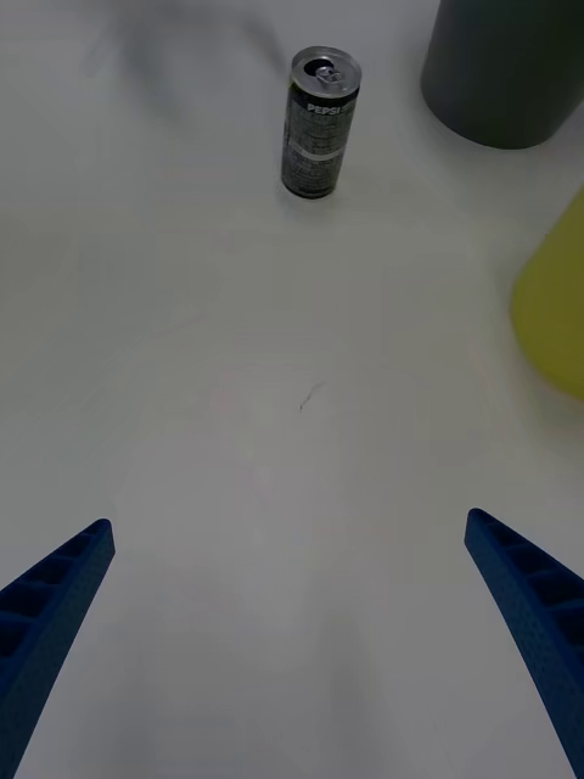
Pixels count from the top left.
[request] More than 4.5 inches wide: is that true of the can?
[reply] No.
